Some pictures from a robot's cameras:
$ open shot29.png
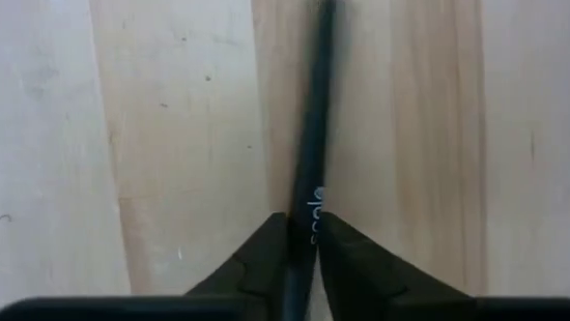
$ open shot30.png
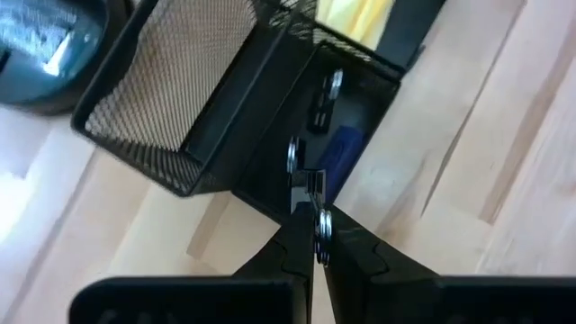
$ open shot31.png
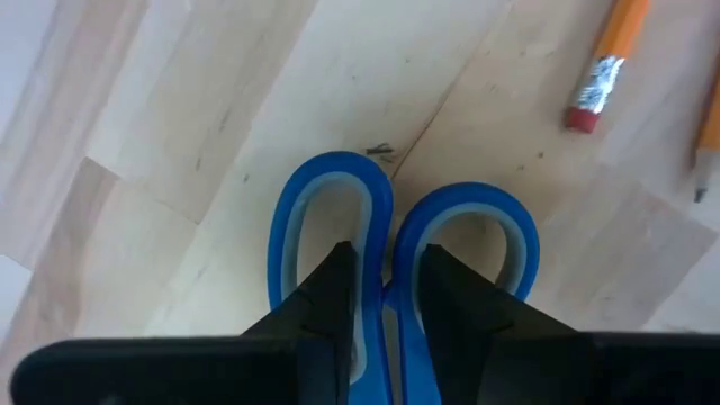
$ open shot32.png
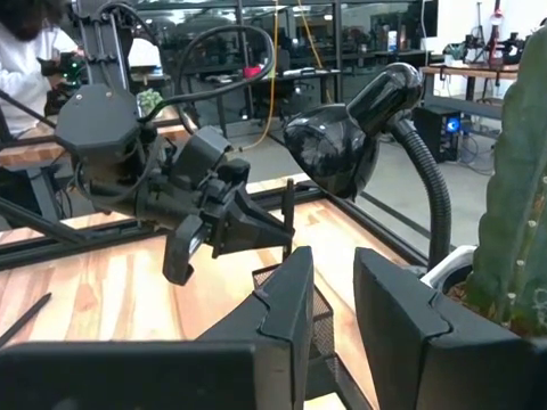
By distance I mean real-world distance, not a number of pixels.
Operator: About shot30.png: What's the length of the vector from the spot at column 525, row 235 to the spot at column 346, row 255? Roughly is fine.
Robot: ~19 cm.
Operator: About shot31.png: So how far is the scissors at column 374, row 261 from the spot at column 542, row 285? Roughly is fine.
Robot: ~5 cm.
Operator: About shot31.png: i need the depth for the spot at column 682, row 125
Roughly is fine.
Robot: ~10 cm.
